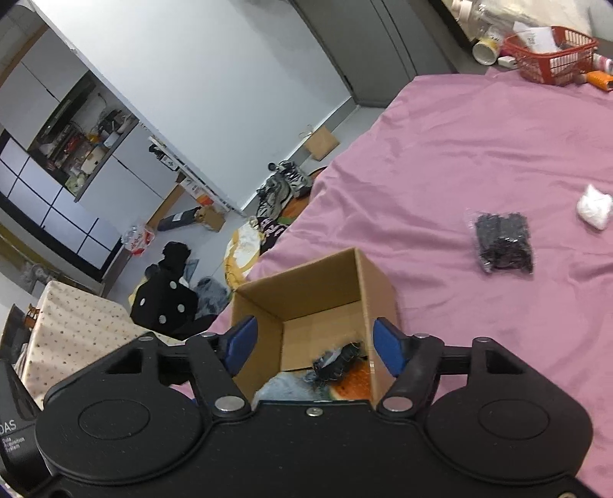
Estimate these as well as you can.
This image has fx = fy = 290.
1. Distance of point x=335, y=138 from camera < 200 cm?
yes
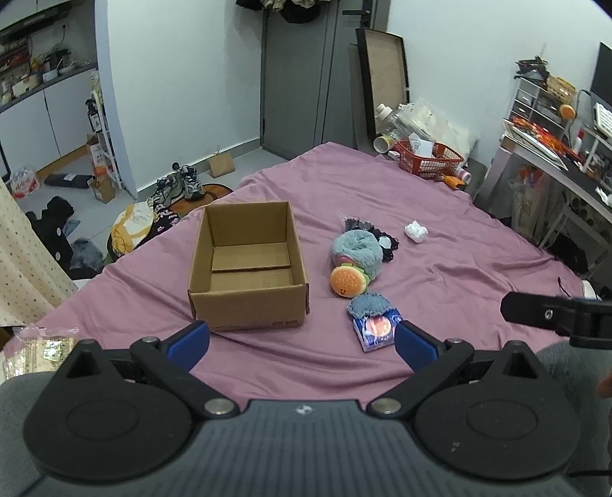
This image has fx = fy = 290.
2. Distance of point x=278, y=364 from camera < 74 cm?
yes
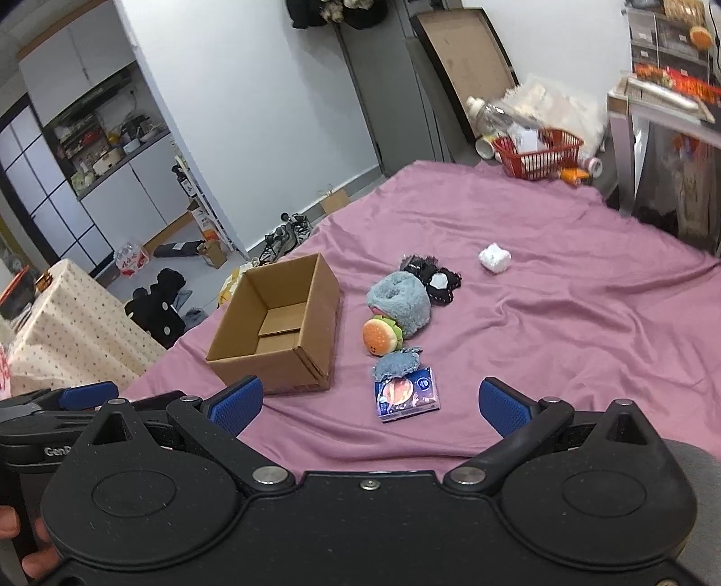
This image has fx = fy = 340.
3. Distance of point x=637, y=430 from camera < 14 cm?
yes
